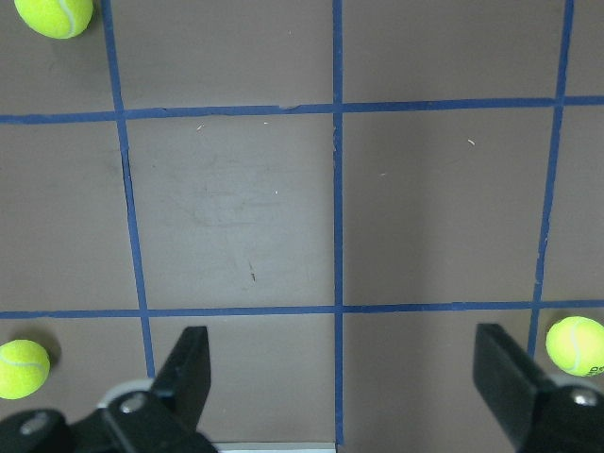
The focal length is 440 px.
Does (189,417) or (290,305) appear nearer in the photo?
(189,417)

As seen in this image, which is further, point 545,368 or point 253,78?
point 545,368

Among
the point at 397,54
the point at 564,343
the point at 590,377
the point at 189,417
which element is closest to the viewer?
the point at 189,417

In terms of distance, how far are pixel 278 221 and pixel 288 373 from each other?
0.652 feet

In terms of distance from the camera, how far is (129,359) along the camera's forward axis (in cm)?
55.9

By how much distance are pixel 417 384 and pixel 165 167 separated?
0.41 m

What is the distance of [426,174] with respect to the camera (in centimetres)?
49.7

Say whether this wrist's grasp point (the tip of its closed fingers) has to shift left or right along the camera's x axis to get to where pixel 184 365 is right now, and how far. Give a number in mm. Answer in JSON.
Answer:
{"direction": "left", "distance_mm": 45}

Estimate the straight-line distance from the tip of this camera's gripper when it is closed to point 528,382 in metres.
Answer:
0.07

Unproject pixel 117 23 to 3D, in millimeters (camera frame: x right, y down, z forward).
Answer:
(-202, -212, 462)

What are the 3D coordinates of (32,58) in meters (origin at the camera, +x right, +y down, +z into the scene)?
(-0.297, -0.179, 0.471)

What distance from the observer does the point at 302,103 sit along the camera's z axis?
0.48m

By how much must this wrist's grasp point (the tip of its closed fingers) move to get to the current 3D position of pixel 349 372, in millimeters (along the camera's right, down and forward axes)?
(39, 149, 401)

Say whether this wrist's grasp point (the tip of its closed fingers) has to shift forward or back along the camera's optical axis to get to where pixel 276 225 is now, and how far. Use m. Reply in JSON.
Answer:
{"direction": "forward", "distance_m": 0.355}

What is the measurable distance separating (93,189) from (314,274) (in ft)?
0.90

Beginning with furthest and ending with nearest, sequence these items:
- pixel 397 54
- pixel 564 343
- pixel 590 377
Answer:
pixel 590 377 > pixel 564 343 > pixel 397 54

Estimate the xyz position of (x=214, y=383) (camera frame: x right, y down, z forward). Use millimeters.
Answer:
(-122, 204, 566)

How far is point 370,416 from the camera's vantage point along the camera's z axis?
1.888ft

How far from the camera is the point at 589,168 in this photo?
494 millimetres

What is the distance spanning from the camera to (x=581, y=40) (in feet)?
1.51

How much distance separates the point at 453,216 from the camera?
0.51 metres

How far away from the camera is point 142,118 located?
486 millimetres

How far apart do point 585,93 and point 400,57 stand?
20.5 cm

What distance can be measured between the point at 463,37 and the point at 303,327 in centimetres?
37.5

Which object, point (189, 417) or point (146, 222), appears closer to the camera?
point (189, 417)

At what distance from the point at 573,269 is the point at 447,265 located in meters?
0.15

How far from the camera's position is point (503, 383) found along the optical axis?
12.1 cm
